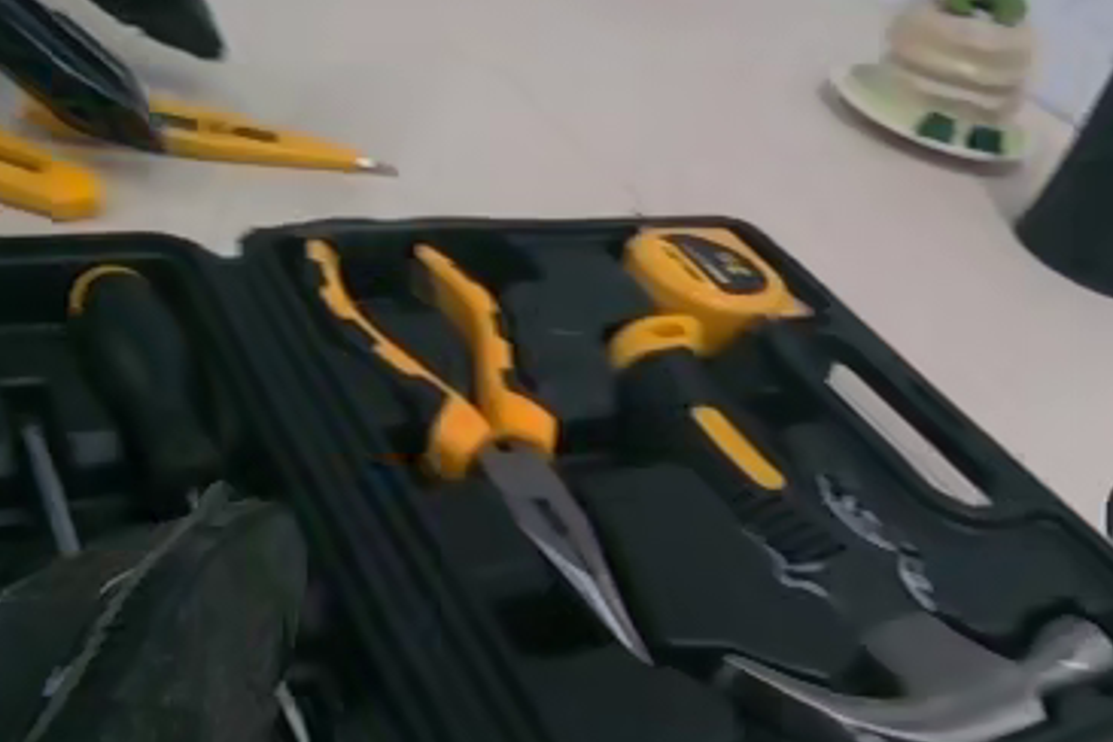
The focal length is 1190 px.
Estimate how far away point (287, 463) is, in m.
0.270
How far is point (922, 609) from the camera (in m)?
0.290
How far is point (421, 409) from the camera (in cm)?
29.5
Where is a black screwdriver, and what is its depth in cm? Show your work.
Location: (126, 329)
Opposite edges: (111, 403), (193, 362)
Size in pixels = sqrt((193 - 111)^2 + (403 - 362)^2) = 92 px
Physical size ≈ 2.1 cm
Depth = focal length * physical size / size in pixels = 1190 * 2.1 / 92 = 27.2 cm
